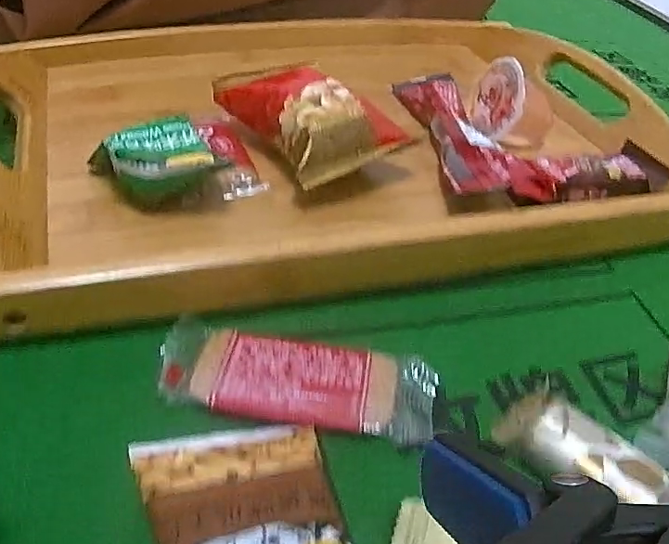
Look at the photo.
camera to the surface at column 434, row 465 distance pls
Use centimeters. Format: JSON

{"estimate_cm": 13.2}

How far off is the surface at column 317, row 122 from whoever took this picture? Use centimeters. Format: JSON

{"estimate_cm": 28.8}

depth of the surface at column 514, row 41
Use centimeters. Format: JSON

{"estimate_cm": 45.9}

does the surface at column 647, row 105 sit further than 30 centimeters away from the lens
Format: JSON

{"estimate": true}

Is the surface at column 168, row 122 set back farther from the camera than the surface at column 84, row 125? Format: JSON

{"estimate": false}

